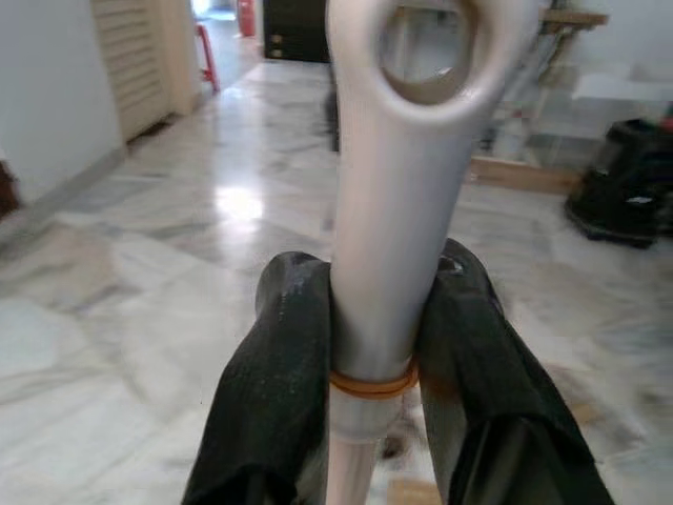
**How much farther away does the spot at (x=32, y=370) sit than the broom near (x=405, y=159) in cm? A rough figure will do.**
93 cm

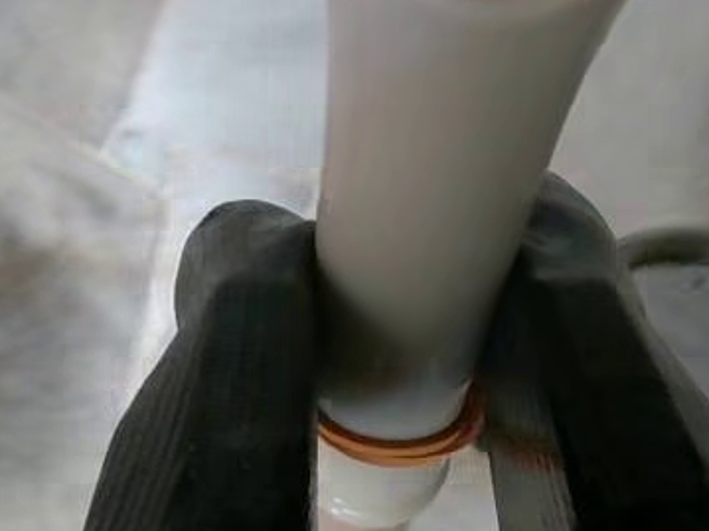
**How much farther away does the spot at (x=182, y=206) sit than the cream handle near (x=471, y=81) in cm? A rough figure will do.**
59 cm

